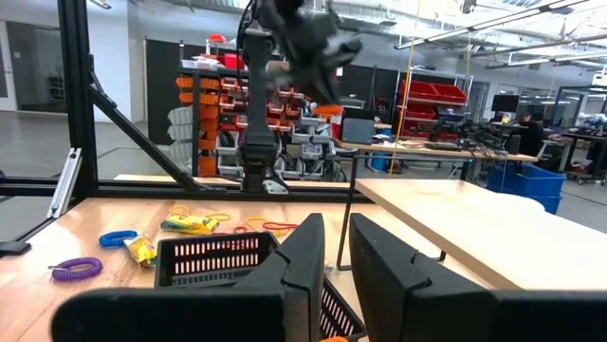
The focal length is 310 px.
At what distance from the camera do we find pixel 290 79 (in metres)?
0.480

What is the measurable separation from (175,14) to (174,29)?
0.665 feet

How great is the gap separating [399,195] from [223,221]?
362 mm

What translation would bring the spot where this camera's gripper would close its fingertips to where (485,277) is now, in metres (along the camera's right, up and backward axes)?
(0.128, -0.062, -0.125)

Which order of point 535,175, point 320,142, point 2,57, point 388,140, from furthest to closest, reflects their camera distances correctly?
point 2,57
point 535,175
point 388,140
point 320,142

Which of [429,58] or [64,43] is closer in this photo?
[64,43]

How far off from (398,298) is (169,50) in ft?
13.245

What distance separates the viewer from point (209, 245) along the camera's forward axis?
427 millimetres

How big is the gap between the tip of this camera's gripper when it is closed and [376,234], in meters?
0.026

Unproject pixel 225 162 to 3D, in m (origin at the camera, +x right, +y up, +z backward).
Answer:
(-0.611, 0.074, -2.342)

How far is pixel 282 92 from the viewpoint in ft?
7.321

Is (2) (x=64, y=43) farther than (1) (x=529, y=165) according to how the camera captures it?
No

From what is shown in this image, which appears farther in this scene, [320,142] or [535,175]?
[535,175]

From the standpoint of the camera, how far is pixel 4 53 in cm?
418.8

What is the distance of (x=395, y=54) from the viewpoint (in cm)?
474.2

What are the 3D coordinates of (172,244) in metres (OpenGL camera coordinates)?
(-0.177, -0.095, -0.406)

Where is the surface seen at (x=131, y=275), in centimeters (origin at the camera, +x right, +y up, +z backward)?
(-23.5, -13.9, -41.2)

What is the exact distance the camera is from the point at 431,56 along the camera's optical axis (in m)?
4.842

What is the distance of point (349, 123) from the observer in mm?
2306

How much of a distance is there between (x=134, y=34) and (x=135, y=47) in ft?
0.578

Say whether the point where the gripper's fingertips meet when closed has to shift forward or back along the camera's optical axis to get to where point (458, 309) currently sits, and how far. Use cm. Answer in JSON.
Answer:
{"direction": "back", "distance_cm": 6.7}

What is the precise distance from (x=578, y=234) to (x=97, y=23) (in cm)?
532.5

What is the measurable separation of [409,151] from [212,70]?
1634 millimetres

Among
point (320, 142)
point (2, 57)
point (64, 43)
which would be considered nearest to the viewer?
point (64, 43)

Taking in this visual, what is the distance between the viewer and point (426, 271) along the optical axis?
64 mm

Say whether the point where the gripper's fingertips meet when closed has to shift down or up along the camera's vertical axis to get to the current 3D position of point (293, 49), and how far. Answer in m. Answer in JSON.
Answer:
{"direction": "up", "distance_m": 0.207}

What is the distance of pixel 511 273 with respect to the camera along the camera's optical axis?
22.4 centimetres
